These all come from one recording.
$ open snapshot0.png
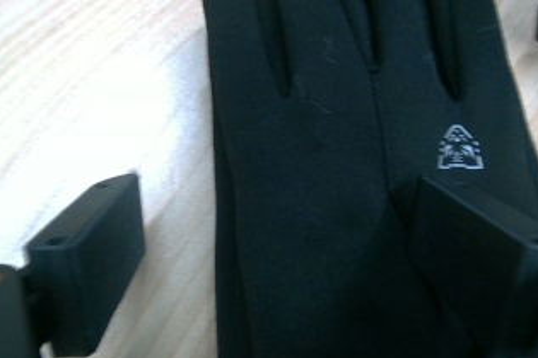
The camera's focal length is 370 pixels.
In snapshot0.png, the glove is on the right.
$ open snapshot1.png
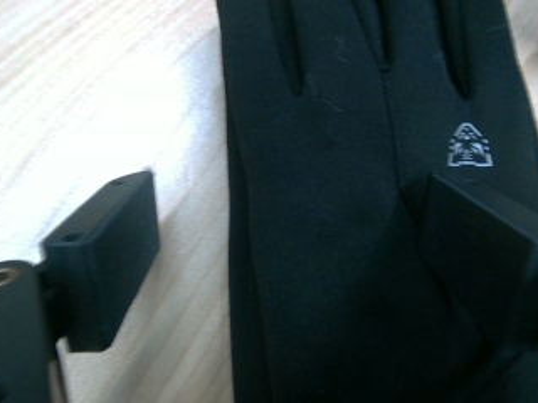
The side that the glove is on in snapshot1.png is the right.
